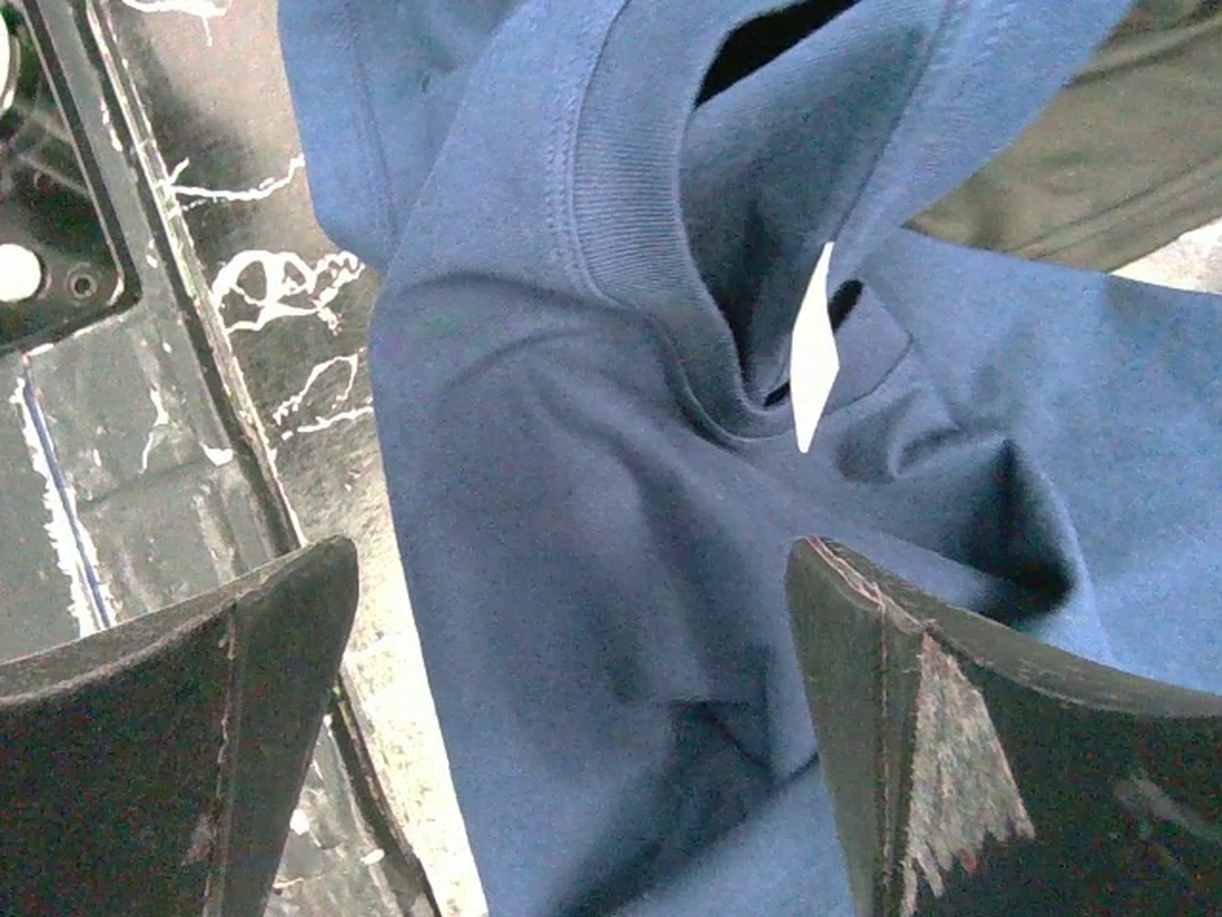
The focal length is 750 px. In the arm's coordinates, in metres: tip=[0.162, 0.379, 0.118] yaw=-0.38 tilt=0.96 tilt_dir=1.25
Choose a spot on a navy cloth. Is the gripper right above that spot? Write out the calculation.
Navy cloth: pixel (596, 234)
Where the gripper would land: (589, 544)
Error right in the image ≈ 0.004 m
Error up in the image ≈ 0.064 m
Image right, in the arm's axes = (cos(yaw), sin(yaw)) = (cos(-0.38), sin(-0.38)) = (0.929, -0.371)
Image up, in the arm's axes = (-sin(yaw), cos(yaw)) = (0.371, 0.929)
Move = error right * image right + error up * image up = 0.004 * (0.929, -0.371) + 0.064 * (0.371, 0.929) = (0.027, 0.058) m
Goal = tip + move = (0.162, 0.379) + (0.027, 0.058) = (0.189, 0.437) m
Length of the move = sqrt(0.027^2 + 0.058^2) = 0.064 m
Lined up (within 0.02 m)? 0.064 >= 0.02, so no
